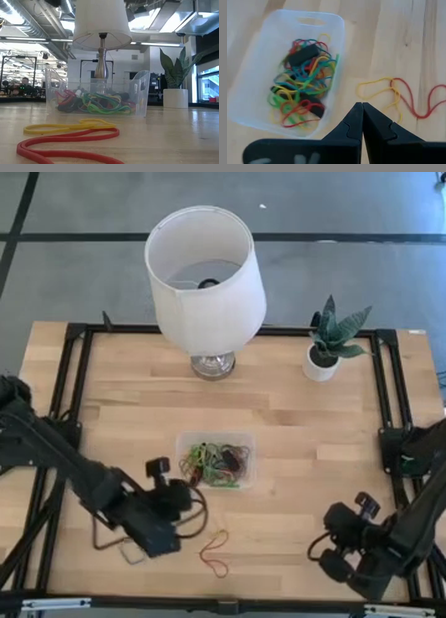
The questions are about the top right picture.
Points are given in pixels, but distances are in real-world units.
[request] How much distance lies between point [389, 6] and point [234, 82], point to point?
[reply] Just about 38.2 cm.
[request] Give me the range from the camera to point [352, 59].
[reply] Point [352, 59] sits about 30.1 cm away.
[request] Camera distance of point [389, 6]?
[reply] 32.6 cm.
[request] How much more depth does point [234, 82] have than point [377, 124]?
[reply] That's about 25.6 cm.
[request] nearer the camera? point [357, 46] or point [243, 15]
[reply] I'd say point [357, 46].
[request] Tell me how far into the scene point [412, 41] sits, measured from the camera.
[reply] I'd say 29.2 cm.
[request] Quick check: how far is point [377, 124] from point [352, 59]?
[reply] About 24.0 cm apart.
